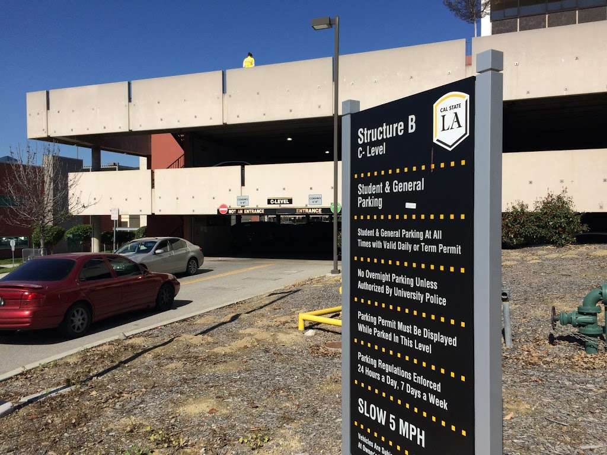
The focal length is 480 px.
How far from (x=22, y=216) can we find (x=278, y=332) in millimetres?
26064

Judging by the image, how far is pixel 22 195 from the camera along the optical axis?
96.3ft

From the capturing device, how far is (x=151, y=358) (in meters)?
7.09

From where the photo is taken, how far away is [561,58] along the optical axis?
19.7 metres

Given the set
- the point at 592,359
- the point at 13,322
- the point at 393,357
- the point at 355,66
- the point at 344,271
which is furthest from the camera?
the point at 355,66

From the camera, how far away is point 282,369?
250 inches

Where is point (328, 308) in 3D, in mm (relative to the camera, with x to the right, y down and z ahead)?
(475, 1574, 9266)

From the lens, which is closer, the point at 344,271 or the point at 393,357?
the point at 393,357

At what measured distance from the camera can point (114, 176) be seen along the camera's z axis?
27125mm

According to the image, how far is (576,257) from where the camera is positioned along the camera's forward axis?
14.6m

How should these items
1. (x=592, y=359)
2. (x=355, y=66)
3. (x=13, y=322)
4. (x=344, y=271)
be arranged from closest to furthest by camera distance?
(x=344, y=271) → (x=592, y=359) → (x=13, y=322) → (x=355, y=66)

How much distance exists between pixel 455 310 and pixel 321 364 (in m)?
4.43

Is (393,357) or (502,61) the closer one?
(502,61)

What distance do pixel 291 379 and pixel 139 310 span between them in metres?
6.34

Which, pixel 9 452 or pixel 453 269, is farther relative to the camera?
pixel 9 452

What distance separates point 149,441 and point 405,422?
114 inches

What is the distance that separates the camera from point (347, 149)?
319cm

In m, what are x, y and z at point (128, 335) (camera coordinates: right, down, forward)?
(-3.15, 1.94, 8.62)

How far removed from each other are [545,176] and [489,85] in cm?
2051

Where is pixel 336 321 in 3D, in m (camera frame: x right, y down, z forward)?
(0.53, 1.50, 7.62)

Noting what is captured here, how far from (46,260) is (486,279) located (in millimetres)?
9372

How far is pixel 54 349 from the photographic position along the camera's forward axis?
322 inches

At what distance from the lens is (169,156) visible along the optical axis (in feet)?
106
